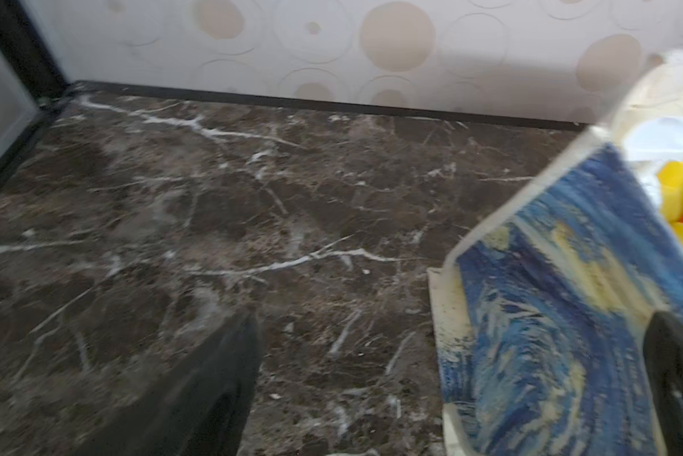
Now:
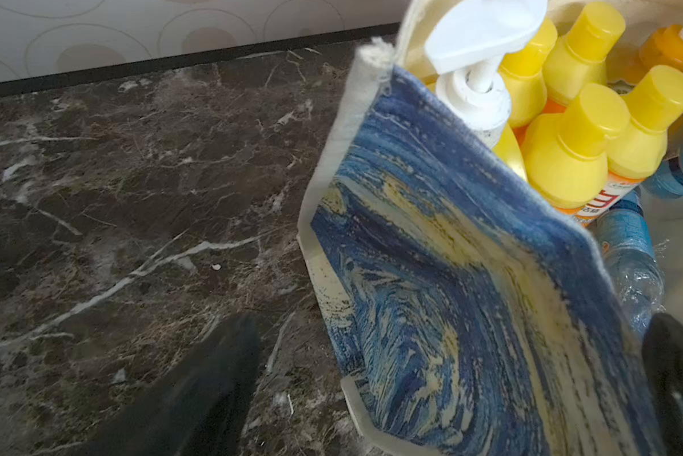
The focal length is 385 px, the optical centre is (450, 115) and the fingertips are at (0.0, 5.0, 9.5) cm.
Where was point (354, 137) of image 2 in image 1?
[549, 186]
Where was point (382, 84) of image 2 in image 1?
[595, 150]
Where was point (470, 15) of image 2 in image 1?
[652, 129]
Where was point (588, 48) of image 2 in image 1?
out of view
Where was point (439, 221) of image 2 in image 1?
[593, 267]
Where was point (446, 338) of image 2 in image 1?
[572, 374]
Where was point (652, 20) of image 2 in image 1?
out of view
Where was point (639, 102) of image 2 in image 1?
out of view
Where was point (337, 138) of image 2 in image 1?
[539, 182]
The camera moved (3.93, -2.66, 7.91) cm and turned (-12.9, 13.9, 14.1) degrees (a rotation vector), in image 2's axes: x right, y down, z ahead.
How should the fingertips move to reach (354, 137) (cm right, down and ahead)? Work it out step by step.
Same point in image 1: (549, 186)
Lens distortion: small
With the camera's turn undone = (549, 186) rotated by (12.9, -13.9, -14.1) degrees = (457, 84)
Parallax in x = 457 - 354 = 103 px
Pixels from centre = 457 - 450 = 7 px
Depth = (focal length * move right - pixels from centre * move ahead) / parallax = (385 * 3.93 - 7 * 7.91) / 103 = (1513.05 - 55.37) / 103 = 1457.68 / 103 = 14.2 cm
Right of the camera = (x - centre x) * depth / focal length = (354 - 450) * 14.2 / 385 = -3.5 cm
Down from the camera = (y - centre y) * depth / focal length = (137 - 115) * 14.2 / 385 = 0.8 cm
Offset = (right, down, depth) - fingertips = (-3.5, 0.8, 14.2) - (0.0, 5.0, 9.5) = (-3.5, -4.2, 4.7) cm
Between the fingers? no
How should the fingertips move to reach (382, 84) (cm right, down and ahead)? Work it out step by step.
Same point in image 1: (595, 150)
Lens distortion: small
With the camera's turn undone = (595, 150) rotated by (12.9, -13.9, -14.1) degrees = (491, 40)
Parallax in x = 491 - 382 = 109 px
Pixels from centre = 491 - 450 = 41 px
Depth = (focal length * move right - pixels from centre * move ahead) / parallax = (385 * 3.93 - 41 * 7.91) / 109 = (1513.05 - 324.31) / 109 = 1188.74 / 109 = 10.9 cm
Right of the camera = (x - centre x) * depth / focal length = (382 - 450) * 10.9 / 385 = -1.9 cm
Down from the camera = (y - centre y) * depth / focal length = (84 - 115) * 10.9 / 385 = -0.9 cm
Offset = (right, down, depth) - fingertips = (-1.9, -0.9, 10.9) - (0.0, 5.0, 9.5) = (-1.9, -5.9, 1.4) cm
Between the fingers? no
